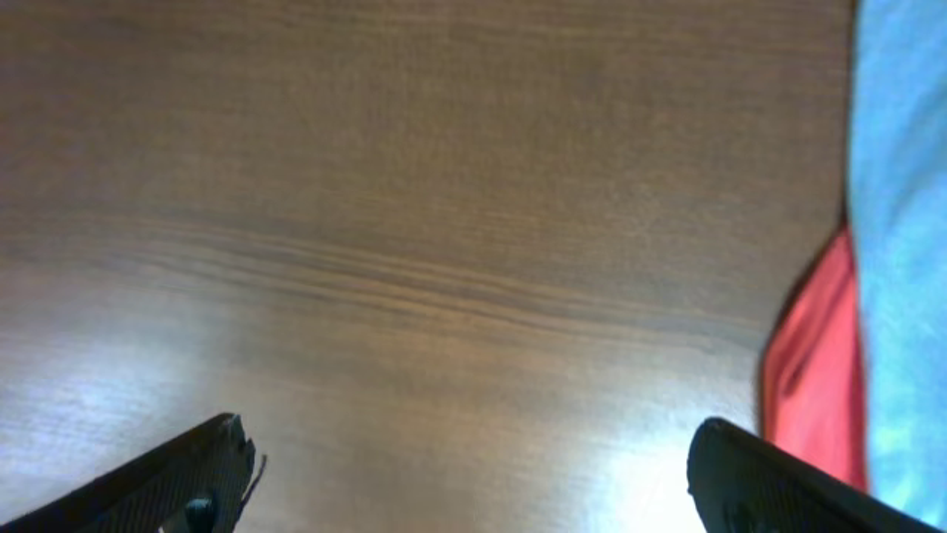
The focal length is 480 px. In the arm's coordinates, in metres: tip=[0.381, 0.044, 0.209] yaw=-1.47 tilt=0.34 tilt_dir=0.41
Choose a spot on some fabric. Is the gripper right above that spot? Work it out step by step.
Fabric: at (814, 385)
Where the gripper would land: (507, 286)
Offset right in the picture ≈ 0.178 m
Offset up in the picture ≈ -0.051 m
Picture right, in the arm's axes = (cos(yaw), sin(yaw)) = (cos(-1.47), sin(-1.47)) = (0.101, -0.995)
Picture up, in the arm's axes = (-sin(yaw), cos(yaw)) = (0.995, 0.101)
Move = offset right × picture right + offset up × picture up = 0.178 × (0.101, -0.995) + (-0.051) × (0.995, 0.101) = (-0.033, -0.182) m
New position = tip + move = (0.381, 0.044) + (-0.033, -0.182) = (0.348, -0.138) m
Distance to move = √((-0.033)² + (-0.182)²) = 0.185 m
Lined up (within 0.02 m)? 0.185 ≥ 0.02, so no
